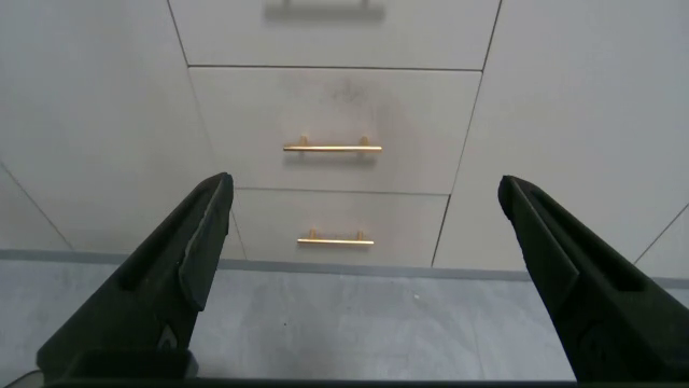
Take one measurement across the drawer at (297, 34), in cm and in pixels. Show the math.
Physical size ≈ 37.7 cm
Edge pixels: (180, 34), (490, 34)
Size in the image = 490 - 180 = 310 px
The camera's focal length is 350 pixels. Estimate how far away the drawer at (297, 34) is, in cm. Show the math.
Distance = focal length × physical size / size in the image = 350 × 37.7 / 310 = 42.6 cm
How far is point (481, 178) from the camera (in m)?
0.548
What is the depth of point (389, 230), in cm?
64.2
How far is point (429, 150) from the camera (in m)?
0.519
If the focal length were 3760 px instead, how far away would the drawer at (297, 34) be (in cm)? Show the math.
Distance = focal length × physical size / size in the image = 3760 × 37.7 / 310 = 457.3 cm
